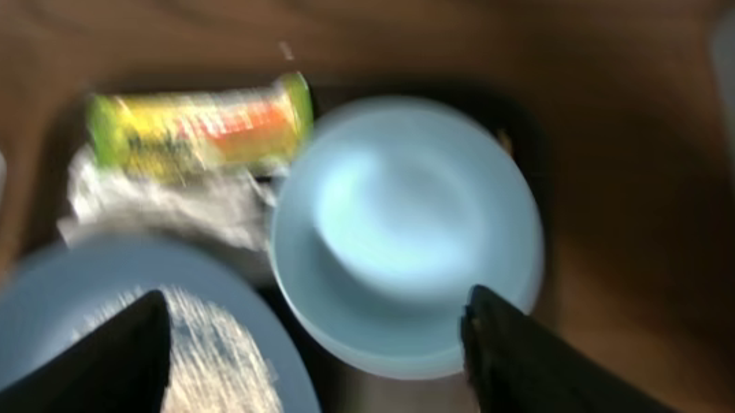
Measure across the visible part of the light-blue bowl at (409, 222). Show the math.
True span ≈ 11.8 cm
Opposite edges: (302, 322), (502, 149)
Apparent span = √((502 − 302)² + (322 − 149)²) = 264 px
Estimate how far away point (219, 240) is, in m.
0.23
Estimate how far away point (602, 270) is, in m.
0.23
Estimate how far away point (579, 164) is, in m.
0.24
